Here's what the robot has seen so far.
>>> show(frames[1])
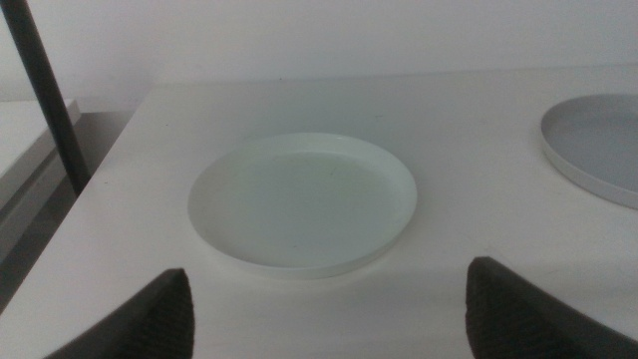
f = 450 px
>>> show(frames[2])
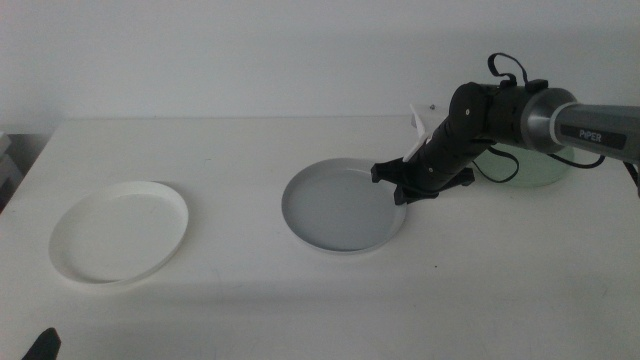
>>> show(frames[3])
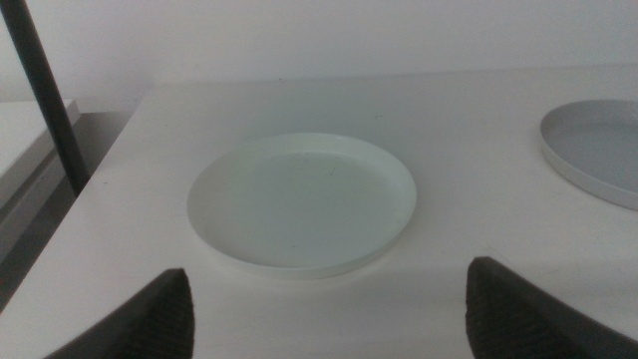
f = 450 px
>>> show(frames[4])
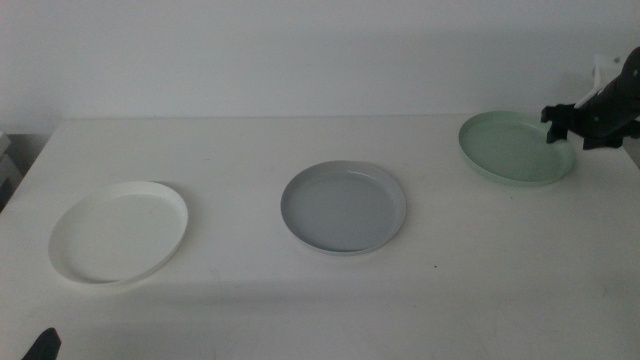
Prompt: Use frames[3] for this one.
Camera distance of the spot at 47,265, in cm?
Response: 33.8

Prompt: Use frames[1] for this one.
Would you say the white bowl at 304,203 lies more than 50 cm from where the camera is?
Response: no

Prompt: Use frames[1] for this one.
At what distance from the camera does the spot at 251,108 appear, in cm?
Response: 56.8

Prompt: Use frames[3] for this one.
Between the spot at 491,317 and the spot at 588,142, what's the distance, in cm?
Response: 43.3

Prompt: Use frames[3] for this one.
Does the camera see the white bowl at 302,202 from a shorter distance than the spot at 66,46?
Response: yes

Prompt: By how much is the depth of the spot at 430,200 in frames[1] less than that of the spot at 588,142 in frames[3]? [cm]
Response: 7.0

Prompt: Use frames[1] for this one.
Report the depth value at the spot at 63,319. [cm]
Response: 29.5

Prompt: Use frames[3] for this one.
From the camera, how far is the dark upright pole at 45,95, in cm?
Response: 37.8

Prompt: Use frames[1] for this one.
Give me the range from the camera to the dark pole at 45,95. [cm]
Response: 38.0

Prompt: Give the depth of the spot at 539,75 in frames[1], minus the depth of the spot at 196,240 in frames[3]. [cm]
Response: 26.5

